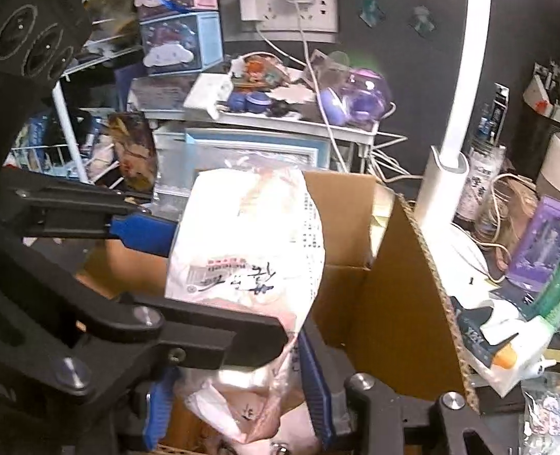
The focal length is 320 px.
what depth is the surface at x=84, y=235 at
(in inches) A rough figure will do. 5 in
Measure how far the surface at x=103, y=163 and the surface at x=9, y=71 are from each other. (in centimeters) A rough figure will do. 45 cm
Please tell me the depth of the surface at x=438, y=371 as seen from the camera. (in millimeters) 111 mm
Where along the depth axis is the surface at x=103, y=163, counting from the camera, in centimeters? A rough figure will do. 45 cm
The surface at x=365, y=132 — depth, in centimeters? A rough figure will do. 33 cm
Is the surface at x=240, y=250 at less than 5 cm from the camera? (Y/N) N
